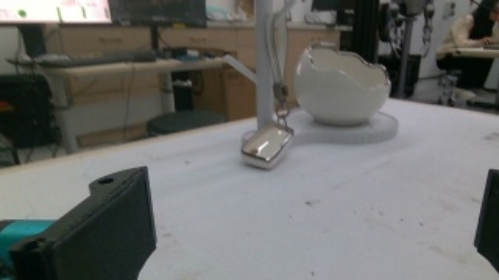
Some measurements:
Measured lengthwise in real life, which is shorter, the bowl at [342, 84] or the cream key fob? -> The cream key fob
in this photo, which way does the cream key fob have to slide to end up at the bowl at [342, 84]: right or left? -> Right
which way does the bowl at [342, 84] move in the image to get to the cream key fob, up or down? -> Down
